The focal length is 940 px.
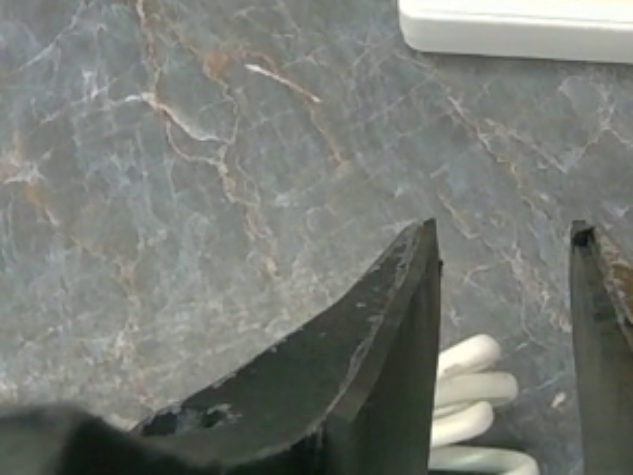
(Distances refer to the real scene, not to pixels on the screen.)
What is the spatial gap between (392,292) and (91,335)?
0.804 ft

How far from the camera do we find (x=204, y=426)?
77 millimetres

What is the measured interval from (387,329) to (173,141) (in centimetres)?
27.1

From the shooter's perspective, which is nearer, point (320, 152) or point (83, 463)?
point (83, 463)

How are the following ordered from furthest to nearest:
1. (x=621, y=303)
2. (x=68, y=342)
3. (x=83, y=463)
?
(x=68, y=342) > (x=621, y=303) > (x=83, y=463)

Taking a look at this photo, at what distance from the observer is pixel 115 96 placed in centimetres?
37.2

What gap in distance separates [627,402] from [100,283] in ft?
0.932

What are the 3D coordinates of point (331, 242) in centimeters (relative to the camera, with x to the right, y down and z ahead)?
(0.7, 0.1, 33.6)

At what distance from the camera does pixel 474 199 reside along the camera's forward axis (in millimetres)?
332

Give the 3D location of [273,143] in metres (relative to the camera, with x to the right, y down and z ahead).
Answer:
(-0.015, -0.035, 0.353)

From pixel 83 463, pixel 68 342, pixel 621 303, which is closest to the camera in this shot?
pixel 83 463

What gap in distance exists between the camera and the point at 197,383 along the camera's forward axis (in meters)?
0.328

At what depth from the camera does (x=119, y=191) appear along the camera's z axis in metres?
0.358

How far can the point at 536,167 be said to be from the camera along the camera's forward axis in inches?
13.06

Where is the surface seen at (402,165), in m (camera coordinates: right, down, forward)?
(0.032, -0.026, 0.342)

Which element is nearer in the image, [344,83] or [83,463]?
[83,463]

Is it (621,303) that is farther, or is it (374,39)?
(374,39)

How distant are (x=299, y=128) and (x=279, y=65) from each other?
0.028 m

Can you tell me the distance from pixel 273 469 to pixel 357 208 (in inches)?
11.35

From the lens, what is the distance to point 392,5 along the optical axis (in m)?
0.365

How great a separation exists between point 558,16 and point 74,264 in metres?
0.190

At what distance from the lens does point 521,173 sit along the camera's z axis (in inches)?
13.07

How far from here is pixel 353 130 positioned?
350mm
